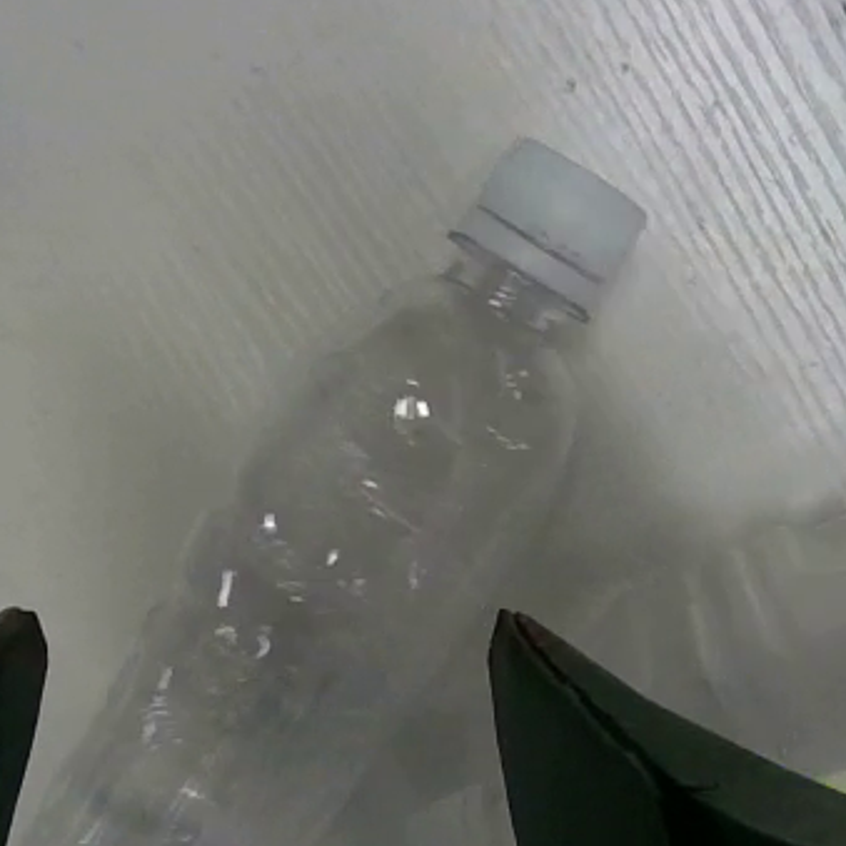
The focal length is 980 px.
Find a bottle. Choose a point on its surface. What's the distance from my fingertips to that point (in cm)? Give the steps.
Where the fingertips would meet: at (266, 633), depth ≈ 14.9 cm
Bottle: at (398, 485), depth ≈ 24.3 cm
Forward = object depth - fingertip depth = 24.3 - 14.9 = 9.4 cm
Right of the fingertips ≈ 2.9 cm
Down from the fingertips ≈ -2.6 cm
Distance = √(forward² + right² + down²) = √(9.4² + 2.9² + (-2.6)²) = 10.2 cm
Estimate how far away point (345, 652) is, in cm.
25.9
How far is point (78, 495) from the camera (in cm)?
27.1
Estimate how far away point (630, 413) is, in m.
0.223
